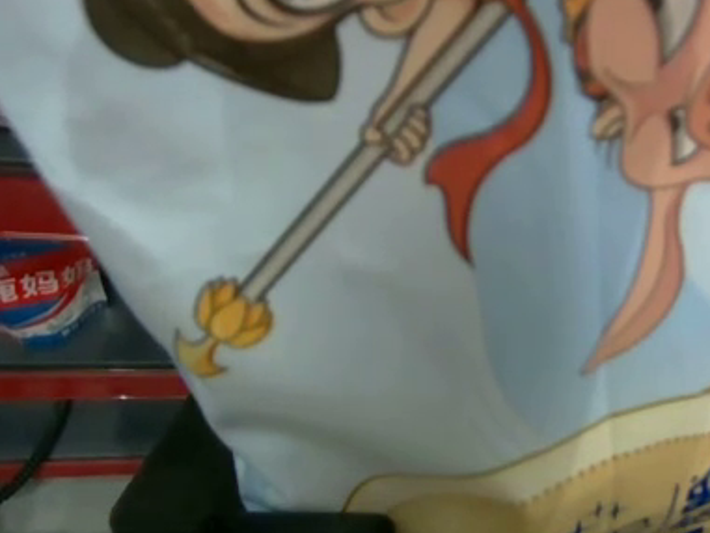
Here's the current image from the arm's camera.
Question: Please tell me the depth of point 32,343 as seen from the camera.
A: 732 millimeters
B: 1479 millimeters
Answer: A

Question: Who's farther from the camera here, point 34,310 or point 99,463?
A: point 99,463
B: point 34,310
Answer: A

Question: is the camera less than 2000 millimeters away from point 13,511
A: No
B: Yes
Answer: B

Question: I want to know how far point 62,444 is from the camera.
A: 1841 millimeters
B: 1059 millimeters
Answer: B

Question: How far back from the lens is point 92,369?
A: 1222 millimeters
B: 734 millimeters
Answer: B

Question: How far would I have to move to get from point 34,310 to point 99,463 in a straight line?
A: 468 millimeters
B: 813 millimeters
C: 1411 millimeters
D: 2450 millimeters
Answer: A

